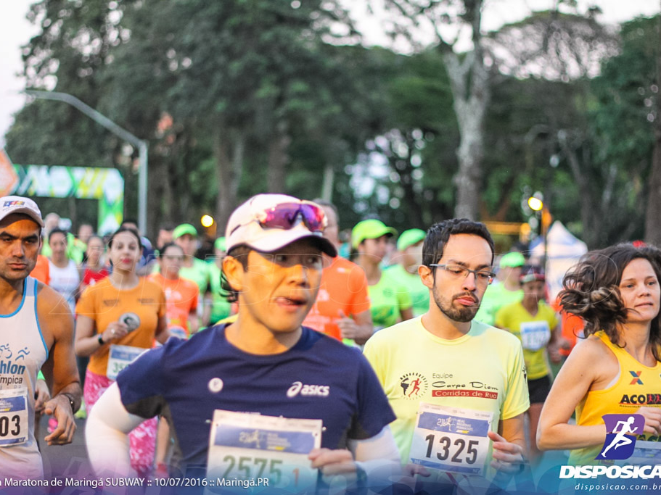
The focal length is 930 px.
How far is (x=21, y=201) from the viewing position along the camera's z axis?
3842 mm

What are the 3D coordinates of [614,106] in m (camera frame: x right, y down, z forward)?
(7.93, -3.93, 26.04)

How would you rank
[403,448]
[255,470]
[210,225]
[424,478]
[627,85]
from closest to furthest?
[255,470] → [424,478] → [403,448] → [210,225] → [627,85]

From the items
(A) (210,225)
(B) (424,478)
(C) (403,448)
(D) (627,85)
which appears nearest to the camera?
(B) (424,478)

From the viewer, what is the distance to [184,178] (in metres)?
38.4

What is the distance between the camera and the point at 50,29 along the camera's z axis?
110 feet

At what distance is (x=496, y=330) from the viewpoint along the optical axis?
12.9 feet

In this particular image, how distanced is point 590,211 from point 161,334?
25073 millimetres

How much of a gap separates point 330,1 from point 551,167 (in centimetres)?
871

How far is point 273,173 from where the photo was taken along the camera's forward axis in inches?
1147

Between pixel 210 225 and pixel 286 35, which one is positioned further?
pixel 286 35

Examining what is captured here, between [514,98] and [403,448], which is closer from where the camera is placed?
[403,448]

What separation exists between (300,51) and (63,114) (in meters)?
10.2

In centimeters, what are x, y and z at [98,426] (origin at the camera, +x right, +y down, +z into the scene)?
(-64, 49, 257)

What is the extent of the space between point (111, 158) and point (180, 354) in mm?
32879

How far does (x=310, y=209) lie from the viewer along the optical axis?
261cm

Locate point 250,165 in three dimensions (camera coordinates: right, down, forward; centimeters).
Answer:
(-329, -338, 3837)

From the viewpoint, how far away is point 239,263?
2.64m

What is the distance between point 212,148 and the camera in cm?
3746

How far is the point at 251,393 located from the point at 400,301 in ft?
16.1

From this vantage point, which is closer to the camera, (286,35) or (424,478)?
(424,478)

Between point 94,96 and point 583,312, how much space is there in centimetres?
3257

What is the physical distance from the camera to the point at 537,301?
301 inches
